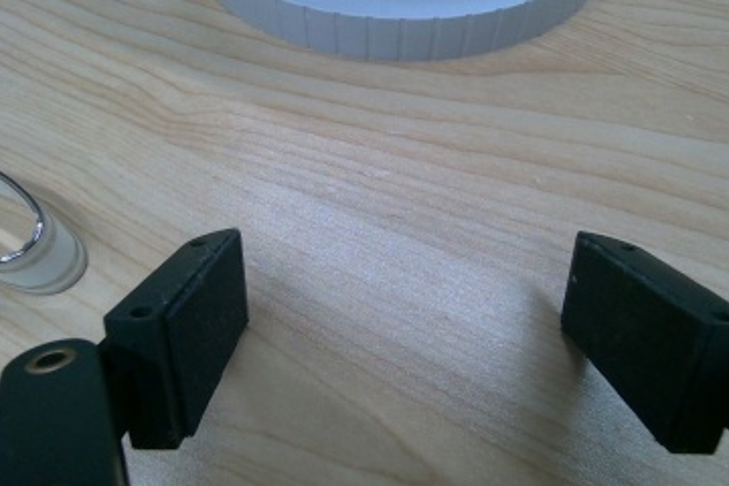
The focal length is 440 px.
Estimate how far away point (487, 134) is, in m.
0.129
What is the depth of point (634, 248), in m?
0.082
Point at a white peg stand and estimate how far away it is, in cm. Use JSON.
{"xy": [363, 29], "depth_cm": 13.5}
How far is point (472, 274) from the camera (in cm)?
10.8
